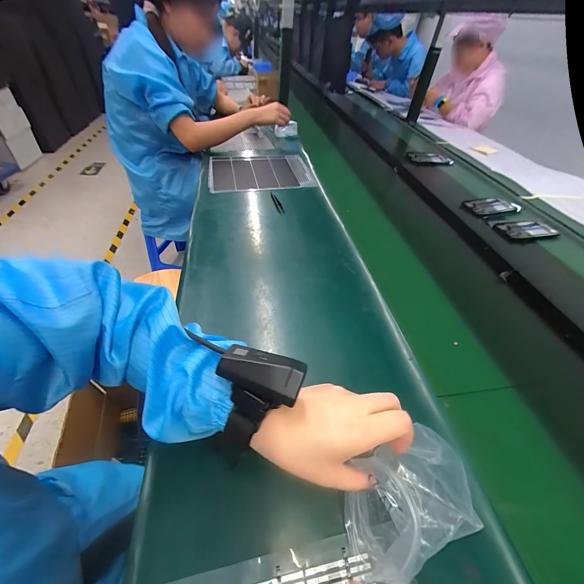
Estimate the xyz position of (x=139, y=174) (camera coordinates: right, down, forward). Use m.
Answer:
(-0.562, -0.435, 1.016)

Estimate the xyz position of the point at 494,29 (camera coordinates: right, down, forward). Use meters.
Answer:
(1.029, -1.330, 1.398)

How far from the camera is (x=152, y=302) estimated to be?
0.27 m

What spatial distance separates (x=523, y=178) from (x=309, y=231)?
3.070 feet

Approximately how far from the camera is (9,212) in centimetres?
181.3

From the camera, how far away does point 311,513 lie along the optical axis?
0.918 ft

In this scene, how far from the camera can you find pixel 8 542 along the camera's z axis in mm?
191

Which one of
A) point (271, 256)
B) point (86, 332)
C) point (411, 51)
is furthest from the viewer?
point (411, 51)

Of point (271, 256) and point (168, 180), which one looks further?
point (168, 180)

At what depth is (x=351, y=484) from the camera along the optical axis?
0.787 ft

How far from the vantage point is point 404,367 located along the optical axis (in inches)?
15.65

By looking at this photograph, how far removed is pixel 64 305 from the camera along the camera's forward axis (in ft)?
0.78

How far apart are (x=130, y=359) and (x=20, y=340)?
0.254ft

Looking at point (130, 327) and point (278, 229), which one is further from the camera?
point (278, 229)

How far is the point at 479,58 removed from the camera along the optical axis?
1.53 metres

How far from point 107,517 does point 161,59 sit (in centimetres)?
116.5

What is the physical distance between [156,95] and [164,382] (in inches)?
38.17

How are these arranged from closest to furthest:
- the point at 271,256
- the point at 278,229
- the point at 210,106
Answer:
1. the point at 271,256
2. the point at 278,229
3. the point at 210,106

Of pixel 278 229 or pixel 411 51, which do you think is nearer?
pixel 278 229

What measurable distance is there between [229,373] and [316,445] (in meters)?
0.09

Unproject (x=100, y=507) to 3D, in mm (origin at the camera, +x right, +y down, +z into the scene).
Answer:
(-246, 277, 355)

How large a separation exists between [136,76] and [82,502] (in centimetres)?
105.3

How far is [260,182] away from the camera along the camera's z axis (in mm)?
998
